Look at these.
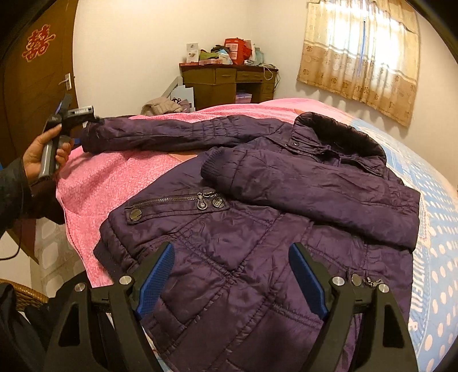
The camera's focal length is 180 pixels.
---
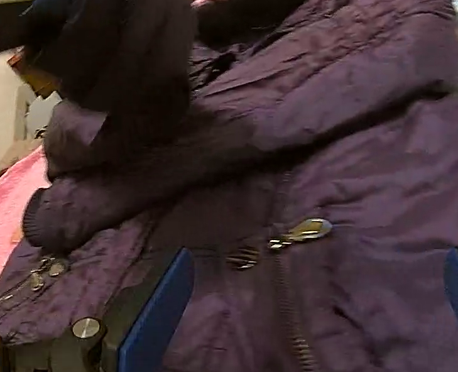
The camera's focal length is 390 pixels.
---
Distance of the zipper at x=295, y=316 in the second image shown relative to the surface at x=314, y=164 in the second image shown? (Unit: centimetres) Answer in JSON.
{"result_cm": 10.4}
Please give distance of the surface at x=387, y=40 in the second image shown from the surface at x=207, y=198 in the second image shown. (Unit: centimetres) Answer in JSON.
{"result_cm": 17.8}
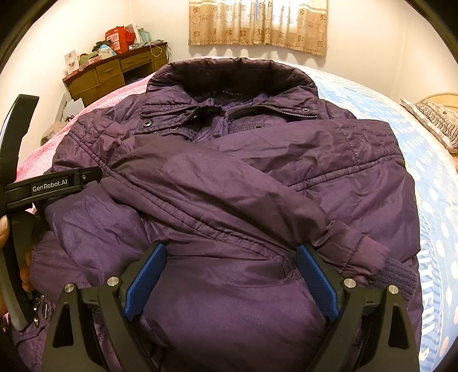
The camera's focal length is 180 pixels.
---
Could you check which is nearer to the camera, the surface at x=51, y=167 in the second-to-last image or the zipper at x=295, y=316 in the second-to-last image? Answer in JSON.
{"result": "zipper at x=295, y=316 in the second-to-last image"}
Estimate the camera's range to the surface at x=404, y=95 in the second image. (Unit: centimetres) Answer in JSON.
{"result_cm": 22.5}
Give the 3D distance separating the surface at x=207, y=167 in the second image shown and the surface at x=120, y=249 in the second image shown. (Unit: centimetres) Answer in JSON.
{"result_cm": 8.6}
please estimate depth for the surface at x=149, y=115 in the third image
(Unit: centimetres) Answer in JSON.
{"result_cm": 20.2}
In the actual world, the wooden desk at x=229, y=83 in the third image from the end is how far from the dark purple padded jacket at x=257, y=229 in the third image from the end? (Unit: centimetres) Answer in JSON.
{"result_cm": 169.9}
